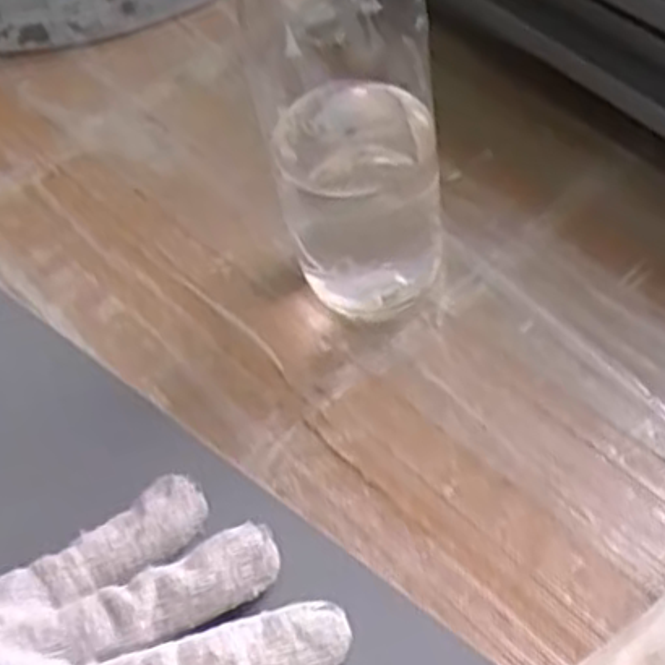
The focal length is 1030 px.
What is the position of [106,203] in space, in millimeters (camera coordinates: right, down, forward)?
(-93, -53, 438)

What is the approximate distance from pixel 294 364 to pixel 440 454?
66 millimetres

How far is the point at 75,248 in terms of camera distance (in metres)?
0.424

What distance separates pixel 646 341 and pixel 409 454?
9.6cm

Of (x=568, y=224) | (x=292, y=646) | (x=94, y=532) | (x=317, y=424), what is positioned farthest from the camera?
(x=568, y=224)

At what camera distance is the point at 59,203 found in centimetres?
43.7

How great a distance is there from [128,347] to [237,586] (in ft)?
0.399

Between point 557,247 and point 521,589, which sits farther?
point 557,247

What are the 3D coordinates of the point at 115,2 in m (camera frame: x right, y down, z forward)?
(-0.097, -0.149, 0.478)

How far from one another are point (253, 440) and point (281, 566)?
5.9cm

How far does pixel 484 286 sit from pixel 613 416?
0.239ft

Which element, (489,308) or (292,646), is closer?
(292,646)

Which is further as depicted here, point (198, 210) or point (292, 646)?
point (198, 210)

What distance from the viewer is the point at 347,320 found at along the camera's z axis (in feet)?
1.264

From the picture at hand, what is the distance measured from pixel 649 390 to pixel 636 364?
0.011 meters

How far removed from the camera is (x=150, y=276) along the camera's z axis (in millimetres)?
410

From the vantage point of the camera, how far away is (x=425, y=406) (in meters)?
0.357

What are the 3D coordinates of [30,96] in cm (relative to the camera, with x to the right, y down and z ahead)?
(-13.5, -10.6, 48.0)

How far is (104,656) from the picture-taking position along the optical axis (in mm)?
285

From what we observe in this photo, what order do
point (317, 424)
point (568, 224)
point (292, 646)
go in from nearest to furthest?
point (292, 646)
point (317, 424)
point (568, 224)

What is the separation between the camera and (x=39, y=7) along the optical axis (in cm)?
47.8

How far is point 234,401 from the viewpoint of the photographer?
371mm

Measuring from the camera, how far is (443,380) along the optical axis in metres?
0.361
